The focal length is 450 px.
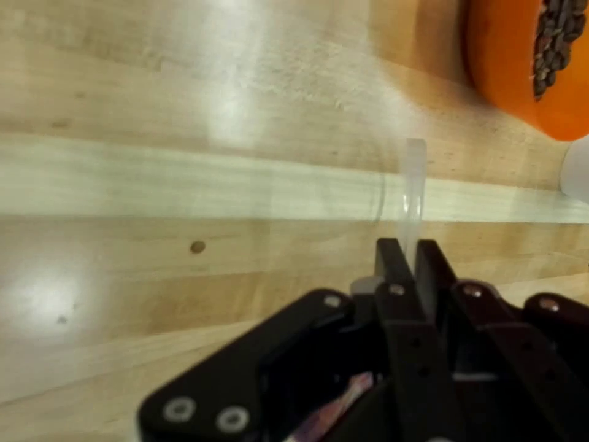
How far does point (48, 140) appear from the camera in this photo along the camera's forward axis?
0.150 metres

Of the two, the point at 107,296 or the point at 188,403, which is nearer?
the point at 188,403

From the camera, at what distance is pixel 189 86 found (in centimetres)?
16.5

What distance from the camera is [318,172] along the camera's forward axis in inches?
8.18

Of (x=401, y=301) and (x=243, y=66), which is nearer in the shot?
(x=401, y=301)

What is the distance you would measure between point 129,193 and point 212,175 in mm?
32

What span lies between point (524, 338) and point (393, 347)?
29 mm

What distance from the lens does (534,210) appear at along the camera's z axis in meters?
0.328

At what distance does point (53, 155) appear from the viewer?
152 millimetres

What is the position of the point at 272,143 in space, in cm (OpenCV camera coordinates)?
(-0.9, -3.2, 19.0)

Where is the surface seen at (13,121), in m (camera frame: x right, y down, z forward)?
(-0.085, -0.030, 0.144)

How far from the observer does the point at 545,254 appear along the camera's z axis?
0.367 metres

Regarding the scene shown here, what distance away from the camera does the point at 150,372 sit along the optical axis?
199 mm

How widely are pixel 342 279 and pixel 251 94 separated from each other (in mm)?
112

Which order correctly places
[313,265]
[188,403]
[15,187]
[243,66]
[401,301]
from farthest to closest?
[313,265] > [243,66] > [15,187] > [401,301] > [188,403]

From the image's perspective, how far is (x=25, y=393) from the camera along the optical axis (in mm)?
175

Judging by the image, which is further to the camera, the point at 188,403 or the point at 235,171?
the point at 235,171

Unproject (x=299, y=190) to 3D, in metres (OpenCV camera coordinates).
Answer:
(0.002, -0.014, 0.206)

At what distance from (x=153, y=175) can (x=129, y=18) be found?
53mm

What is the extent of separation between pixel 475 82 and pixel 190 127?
14.7cm

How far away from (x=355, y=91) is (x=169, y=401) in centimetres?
15.7

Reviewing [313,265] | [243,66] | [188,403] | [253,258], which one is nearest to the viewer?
[188,403]

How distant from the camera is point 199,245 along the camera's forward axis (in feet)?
0.623
